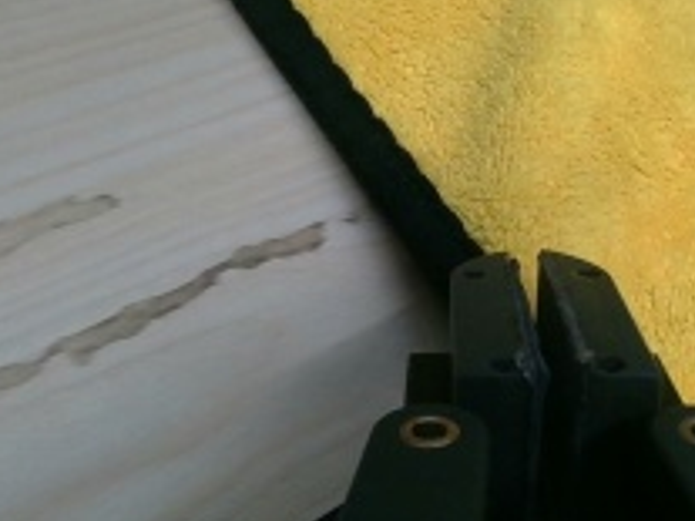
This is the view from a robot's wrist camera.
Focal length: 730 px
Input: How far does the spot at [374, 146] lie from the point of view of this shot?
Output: About 14.7 cm.
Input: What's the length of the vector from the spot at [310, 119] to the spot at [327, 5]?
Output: About 3.3 cm.
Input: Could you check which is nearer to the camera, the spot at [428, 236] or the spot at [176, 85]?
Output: The spot at [428, 236].
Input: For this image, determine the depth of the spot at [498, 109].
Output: About 14.9 cm.
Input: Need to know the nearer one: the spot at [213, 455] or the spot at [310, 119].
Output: The spot at [213, 455].
